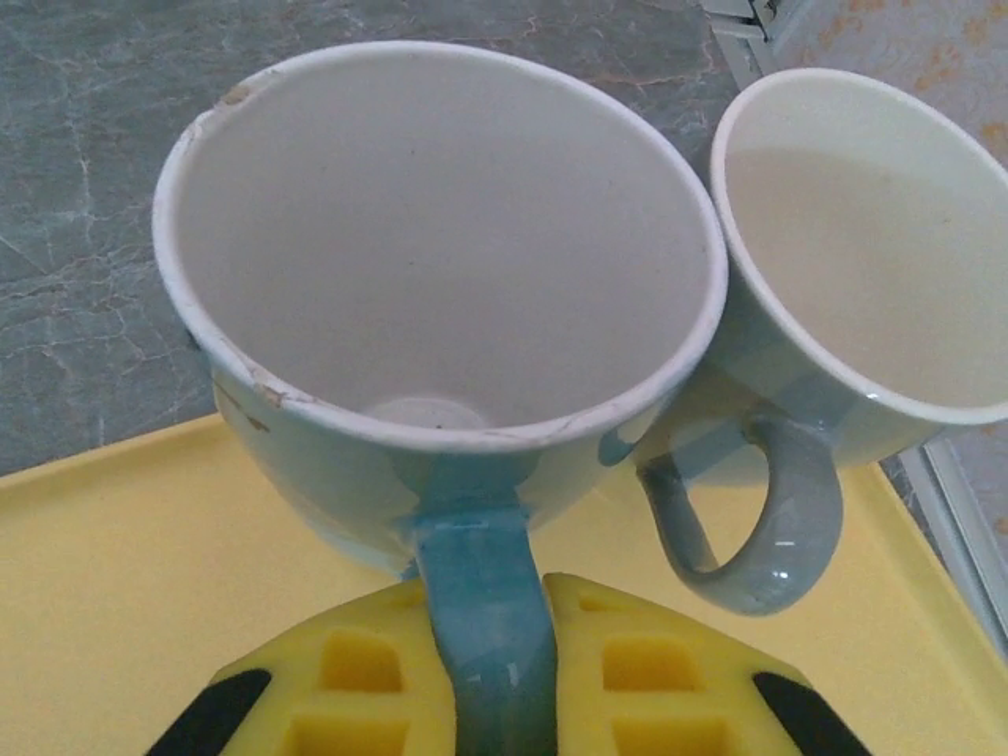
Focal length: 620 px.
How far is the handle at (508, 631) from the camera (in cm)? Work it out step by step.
Real size ~ 1.3 cm
Edges: (438, 647), (550, 623)
Apparent size = sqrt((550 - 438)**2 + (647 - 623)**2) = 115 px
Distance from the camera = focal length * real size / apparent size = 620 * 1.3 / 115 = 7.0 cm
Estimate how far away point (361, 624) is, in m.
0.073
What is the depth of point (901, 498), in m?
0.226
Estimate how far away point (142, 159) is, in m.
0.204
